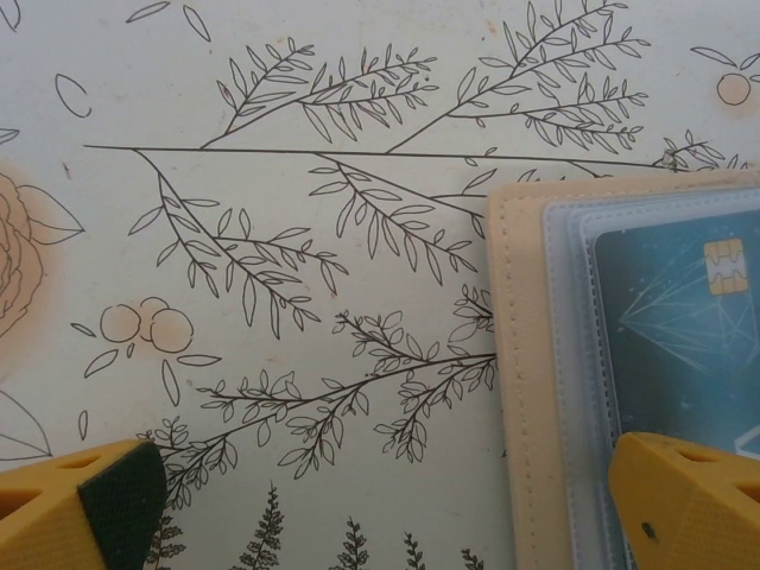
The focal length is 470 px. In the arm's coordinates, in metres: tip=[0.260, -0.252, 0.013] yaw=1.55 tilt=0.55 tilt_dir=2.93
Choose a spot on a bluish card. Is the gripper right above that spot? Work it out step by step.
Bluish card: pixel (679, 284)
Going straight down, the gripper lands at: (380, 450)
Offset right in the image ≈ 0.061 m
Offset up in the image ≈ 0.034 m
Image right, in the arm's axes = (cos(yaw), sin(yaw)) = (cos(1.55), sin(1.55)) = (0.021, 1.000)
Image up, in the arm's axes = (-sin(yaw), cos(yaw)) = (-1.000, 0.021)
Move = offset right * image right + offset up * image up = 0.061 * (0.021, 1.000) + 0.034 * (-1.000, 0.021) = (-0.033, 0.062) m
Goal = tip + move = (0.260, -0.252) + (-0.033, 0.062) = (0.227, -0.190) m
Length of the move = sqrt((-0.033)^2 + 0.062^2) = 0.070 m
Lined up (within 0.02 m)? 0.070 >= 0.02, so no
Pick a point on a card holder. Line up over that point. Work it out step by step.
Card holder: pixel (544, 225)
Going straight down, the gripper lands at: (380, 450)
Offset right in the image ≈ 0.035 m
Offset up in the image ≈ 0.047 m
Image right, in the arm's axes = (cos(yaw), sin(yaw)) = (cos(1.55), sin(1.55)) = (0.021, 1.000)
Image up, in the arm's axes = (-sin(yaw), cos(yaw)) = (-1.000, 0.021)
Move = offset right * image right + offset up * image up = 0.035 * (0.021, 1.000) + 0.047 * (-1.000, 0.021) = (-0.046, 0.036) m
Goal = tip + move = (0.260, -0.252) + (-0.046, 0.036) = (0.214, -0.216) m
Length of the move = sqrt((-0.046)^2 + 0.036^2) = 0.058 m
Lined up before moving (within 0.02 m)? 0.058 >= 0.02, so no
